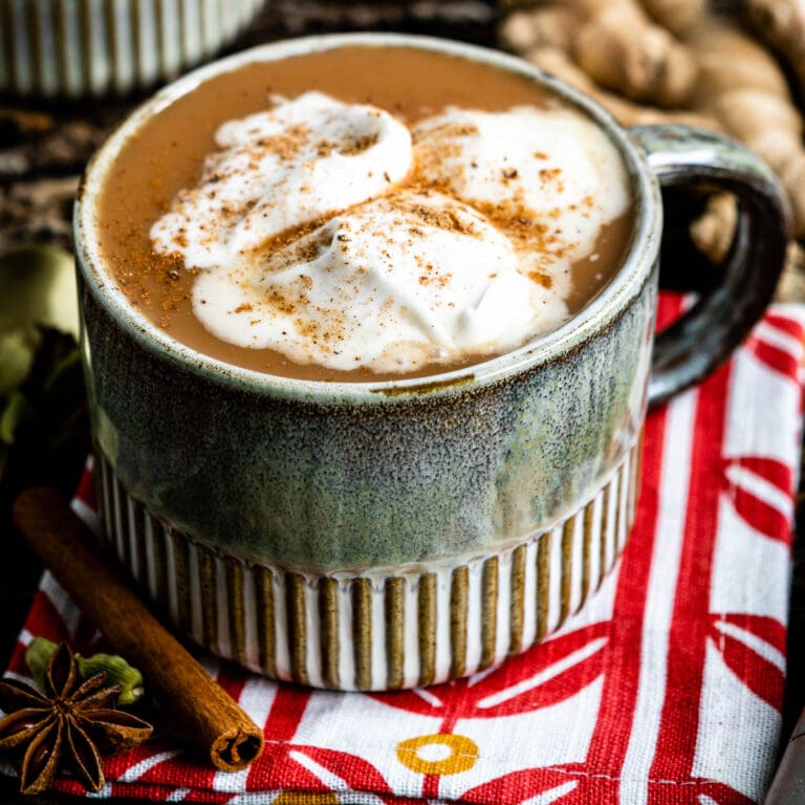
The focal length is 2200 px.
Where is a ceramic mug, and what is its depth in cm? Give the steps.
Location: (406, 459)
Edges: (128, 564), (773, 286)
Span in pixels = sqrt((773 - 128)**2 + (564 - 286)**2) = 702 px
Actual span ~ 11.1 cm
Distance = focal length * actual span / span in pixels = 2200 * 11.1 / 702 = 34.8 cm
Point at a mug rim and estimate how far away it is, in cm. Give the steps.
Location: (409, 385)
Edges: (73, 234), (660, 234)
Span in pixels = 660 - 73 = 587 px
Actual span ~ 9.2 cm
Distance = focal length * actual span / span in pixels = 2200 * 9.2 / 587 = 34.5 cm
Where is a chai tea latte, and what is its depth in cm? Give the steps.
Location: (363, 213)
Edges: (99, 225), (627, 204)
Span in pixels = sqrt((627 - 99)**2 + (225 - 204)**2) = 528 px
Actual span ~ 8.6 cm
Distance = focal length * actual span / span in pixels = 2200 * 8.6 / 528 = 35.8 cm
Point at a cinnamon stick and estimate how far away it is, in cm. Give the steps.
Location: (135, 630)
Edges: (22, 494), (248, 764)
Span in pixels = sqrt((248 - 22)**2 + (764 - 494)**2) = 352 px
Actual span ~ 5.8 cm
Distance = focal length * actual span / span in pixels = 2200 * 5.8 / 352 = 36.2 cm
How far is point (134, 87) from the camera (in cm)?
51.4
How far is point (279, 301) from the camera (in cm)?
34.4
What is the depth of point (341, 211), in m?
0.361
